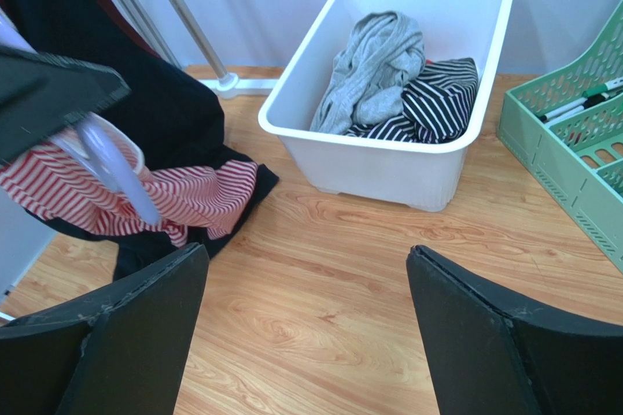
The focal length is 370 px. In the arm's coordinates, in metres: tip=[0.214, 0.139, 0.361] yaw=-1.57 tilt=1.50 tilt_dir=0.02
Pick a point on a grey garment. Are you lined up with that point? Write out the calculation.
Grey garment: at (381, 61)
Where the gripper would land if it went straight down: (388, 393)
Gap right in the image ≈ 0.055 m
Gap up in the image ≈ 0.386 m
Image right, in the arm's axes = (cos(yaw), sin(yaw)) = (cos(-1.57), sin(-1.57)) = (0.001, -1.000)
Image up, in the arm's axes = (-sin(yaw), cos(yaw)) = (1.000, 0.001)
Move = gap right × image right + gap up × image up = 0.055 × (0.001, -1.000) + 0.386 × (1.000, 0.001) = (0.386, -0.055) m
Target = tip + move = (0.214, 0.139) + (0.386, -0.055) = (0.600, 0.084) m
Length of the move = √(0.386² + (-0.055)²) = 0.390 m
Lined up (within 0.02 m)? 0.390 ≥ 0.02, so no
